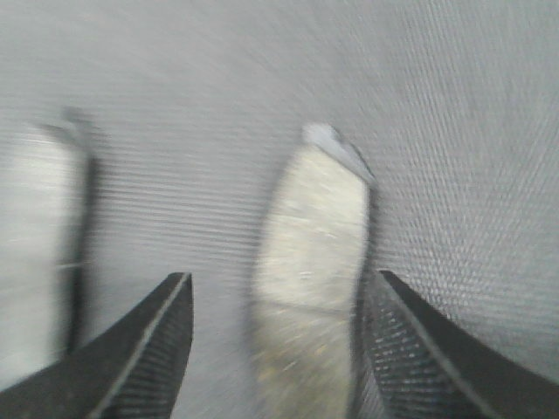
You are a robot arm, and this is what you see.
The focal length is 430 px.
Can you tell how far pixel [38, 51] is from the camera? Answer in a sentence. The depth is 0.222 meters.
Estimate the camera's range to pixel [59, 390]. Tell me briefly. 0.068 meters from the camera.
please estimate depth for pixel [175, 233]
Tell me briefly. 0.196 meters from the camera.
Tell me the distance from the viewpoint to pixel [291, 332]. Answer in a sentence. Its depth is about 0.181 meters.
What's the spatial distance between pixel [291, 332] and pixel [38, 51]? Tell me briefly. Approximately 0.187 meters.
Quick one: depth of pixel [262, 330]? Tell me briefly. Somewhere near 0.185 meters.
